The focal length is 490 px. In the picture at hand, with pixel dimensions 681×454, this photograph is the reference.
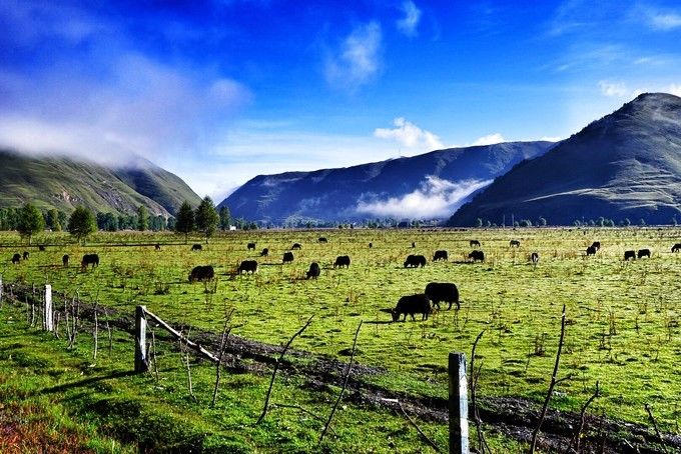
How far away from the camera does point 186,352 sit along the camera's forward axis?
53.2ft

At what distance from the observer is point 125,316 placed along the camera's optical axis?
24.8 m

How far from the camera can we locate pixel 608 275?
40812mm

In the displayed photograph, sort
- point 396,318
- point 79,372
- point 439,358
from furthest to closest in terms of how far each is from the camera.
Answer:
point 396,318 > point 439,358 > point 79,372

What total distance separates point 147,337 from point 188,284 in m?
19.1

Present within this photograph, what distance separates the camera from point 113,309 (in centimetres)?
2722

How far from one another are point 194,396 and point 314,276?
3015cm

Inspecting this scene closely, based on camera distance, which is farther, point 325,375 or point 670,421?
point 325,375

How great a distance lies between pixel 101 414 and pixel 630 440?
12.0 meters

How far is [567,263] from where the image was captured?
50.6 metres

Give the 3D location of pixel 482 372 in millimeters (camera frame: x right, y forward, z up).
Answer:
(4630, 16141, -4761)

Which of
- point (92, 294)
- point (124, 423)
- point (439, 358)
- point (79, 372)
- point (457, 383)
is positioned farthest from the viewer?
point (92, 294)

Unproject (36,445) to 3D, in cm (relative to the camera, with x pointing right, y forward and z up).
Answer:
(-596, 969, -429)

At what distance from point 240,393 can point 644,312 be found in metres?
21.2

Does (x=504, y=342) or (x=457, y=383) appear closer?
(x=457, y=383)

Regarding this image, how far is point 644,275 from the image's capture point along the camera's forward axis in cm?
3819

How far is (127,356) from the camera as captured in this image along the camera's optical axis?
1683cm

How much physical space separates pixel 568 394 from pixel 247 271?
120 feet

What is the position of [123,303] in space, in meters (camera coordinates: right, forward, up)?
(-12.90, 29.39, -4.56)

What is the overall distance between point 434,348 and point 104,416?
1188 centimetres

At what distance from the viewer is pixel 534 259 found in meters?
51.4

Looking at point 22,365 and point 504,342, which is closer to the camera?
point 22,365

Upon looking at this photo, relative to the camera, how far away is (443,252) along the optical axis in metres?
58.8
